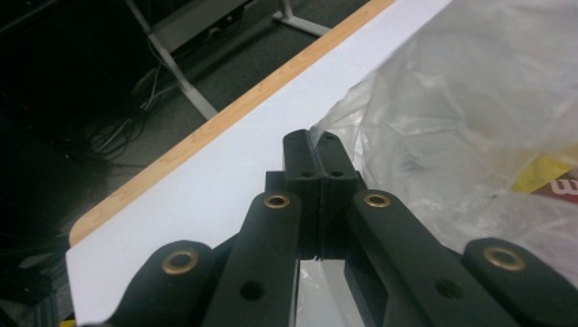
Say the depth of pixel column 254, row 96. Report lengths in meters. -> 0.425 meters
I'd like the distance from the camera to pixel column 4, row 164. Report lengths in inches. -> 40.9 inches
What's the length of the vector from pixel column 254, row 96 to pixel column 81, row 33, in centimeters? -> 124.8 centimeters
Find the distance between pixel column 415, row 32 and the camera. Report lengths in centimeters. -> 38.3 centimeters
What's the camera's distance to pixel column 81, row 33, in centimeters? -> 124.0 centimeters
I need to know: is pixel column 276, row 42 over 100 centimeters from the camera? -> yep
